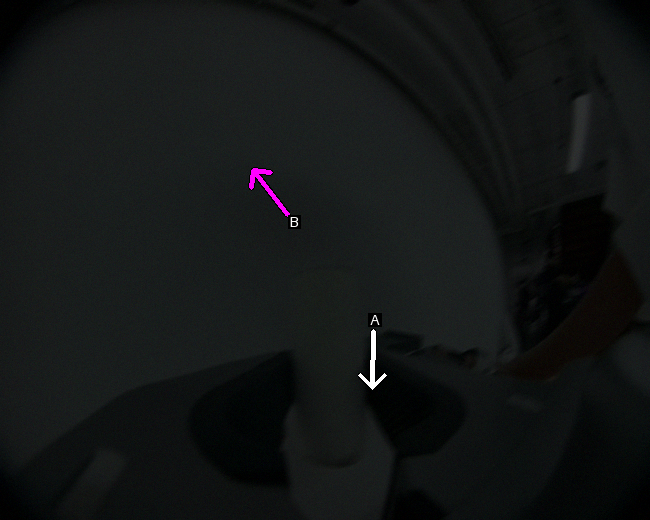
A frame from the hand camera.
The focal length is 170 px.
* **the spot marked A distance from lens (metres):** 0.094
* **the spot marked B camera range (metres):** 0.279
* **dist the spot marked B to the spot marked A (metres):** 0.342
